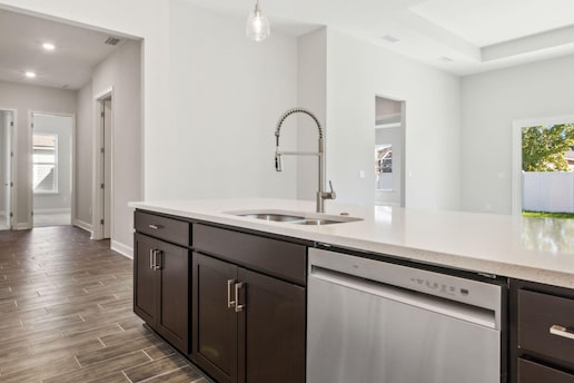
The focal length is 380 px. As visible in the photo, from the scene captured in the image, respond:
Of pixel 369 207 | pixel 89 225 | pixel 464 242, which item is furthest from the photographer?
pixel 89 225

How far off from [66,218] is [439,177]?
8230 millimetres

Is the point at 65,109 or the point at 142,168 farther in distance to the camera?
the point at 65,109

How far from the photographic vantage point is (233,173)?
16.5 ft

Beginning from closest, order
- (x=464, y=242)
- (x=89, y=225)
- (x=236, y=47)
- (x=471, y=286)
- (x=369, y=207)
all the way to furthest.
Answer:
(x=471, y=286) < (x=464, y=242) < (x=369, y=207) < (x=236, y=47) < (x=89, y=225)

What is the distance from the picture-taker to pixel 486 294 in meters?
0.89

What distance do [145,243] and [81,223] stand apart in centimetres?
581

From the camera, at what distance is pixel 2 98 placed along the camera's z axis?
22.7ft

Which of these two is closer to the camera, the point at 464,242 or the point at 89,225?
the point at 464,242

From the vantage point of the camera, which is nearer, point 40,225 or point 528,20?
point 528,20

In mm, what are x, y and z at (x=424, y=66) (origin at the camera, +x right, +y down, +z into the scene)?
(2527, -2313, 7011)

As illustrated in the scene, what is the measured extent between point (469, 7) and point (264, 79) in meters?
2.92

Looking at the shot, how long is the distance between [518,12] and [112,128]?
19.1 ft

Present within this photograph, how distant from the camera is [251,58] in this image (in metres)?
5.17

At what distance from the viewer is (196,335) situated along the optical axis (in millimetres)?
1910

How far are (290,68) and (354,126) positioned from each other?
1283 millimetres

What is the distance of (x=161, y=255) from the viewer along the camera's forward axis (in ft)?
7.11

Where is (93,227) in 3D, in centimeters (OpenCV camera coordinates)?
(-307, 57, 598)

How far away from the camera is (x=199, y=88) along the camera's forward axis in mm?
4660

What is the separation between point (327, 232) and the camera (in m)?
1.25

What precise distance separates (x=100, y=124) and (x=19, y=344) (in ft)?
13.9

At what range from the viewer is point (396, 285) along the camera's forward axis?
106 centimetres

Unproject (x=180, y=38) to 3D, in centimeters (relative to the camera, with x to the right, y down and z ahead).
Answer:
(-129, -186, 451)
